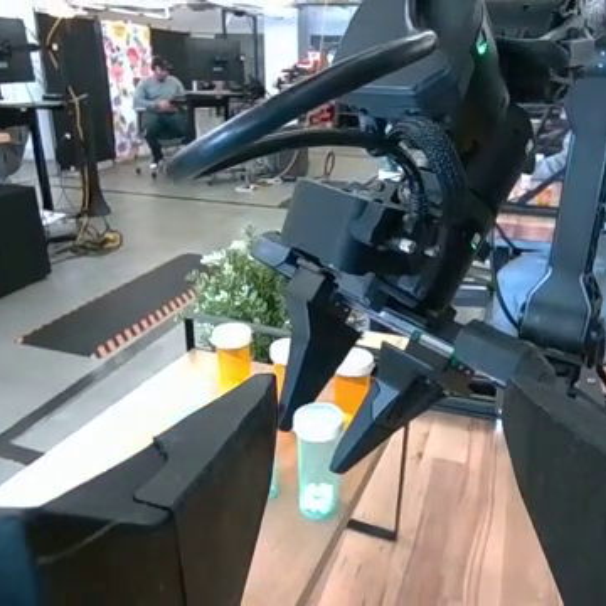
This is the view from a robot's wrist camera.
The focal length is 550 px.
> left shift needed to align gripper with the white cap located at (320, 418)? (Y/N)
Y
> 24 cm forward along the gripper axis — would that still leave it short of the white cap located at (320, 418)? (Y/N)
N
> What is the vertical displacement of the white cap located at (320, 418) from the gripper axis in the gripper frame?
Down: 10.1 cm
